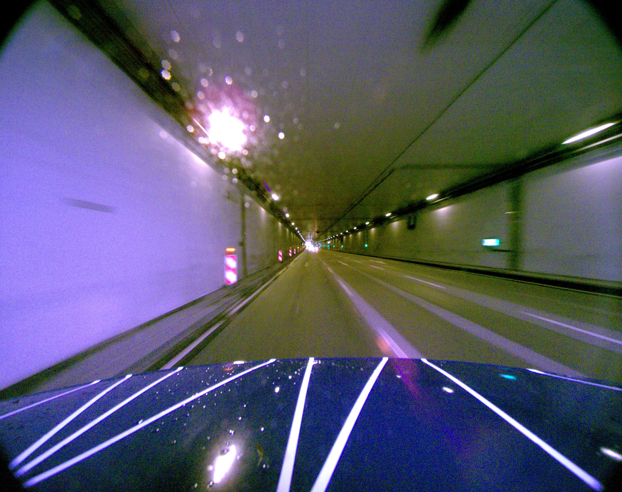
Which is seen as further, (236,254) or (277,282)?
(277,282)

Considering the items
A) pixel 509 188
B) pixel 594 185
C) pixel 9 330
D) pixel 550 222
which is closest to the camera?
pixel 9 330

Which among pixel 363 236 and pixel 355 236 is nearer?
pixel 363 236

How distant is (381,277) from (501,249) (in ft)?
20.5

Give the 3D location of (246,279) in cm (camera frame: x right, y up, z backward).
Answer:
(-317, -150, -1047)

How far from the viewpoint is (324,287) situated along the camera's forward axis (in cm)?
871

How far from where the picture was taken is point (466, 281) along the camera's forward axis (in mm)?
8169

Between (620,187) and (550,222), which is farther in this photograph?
(550,222)

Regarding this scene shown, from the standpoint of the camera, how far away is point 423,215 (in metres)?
18.0

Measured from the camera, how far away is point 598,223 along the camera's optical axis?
712 cm

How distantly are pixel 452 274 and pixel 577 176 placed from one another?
5.24 m

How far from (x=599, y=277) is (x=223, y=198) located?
1293cm

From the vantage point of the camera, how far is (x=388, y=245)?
2622 cm

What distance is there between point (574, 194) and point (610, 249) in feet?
7.04

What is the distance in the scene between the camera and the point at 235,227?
30.6 feet

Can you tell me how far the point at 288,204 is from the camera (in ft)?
58.2

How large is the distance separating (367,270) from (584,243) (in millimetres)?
8544

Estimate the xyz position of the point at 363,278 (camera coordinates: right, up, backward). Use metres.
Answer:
(2.46, -1.41, -10.42)

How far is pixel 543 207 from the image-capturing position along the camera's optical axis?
28.7 feet

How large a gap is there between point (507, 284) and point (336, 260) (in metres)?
16.2

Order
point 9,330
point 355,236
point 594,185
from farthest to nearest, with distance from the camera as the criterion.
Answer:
point 355,236 → point 594,185 → point 9,330

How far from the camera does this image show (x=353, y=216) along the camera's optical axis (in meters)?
26.5

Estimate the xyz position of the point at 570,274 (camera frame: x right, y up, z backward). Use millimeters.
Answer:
(9156, -932, -7752)
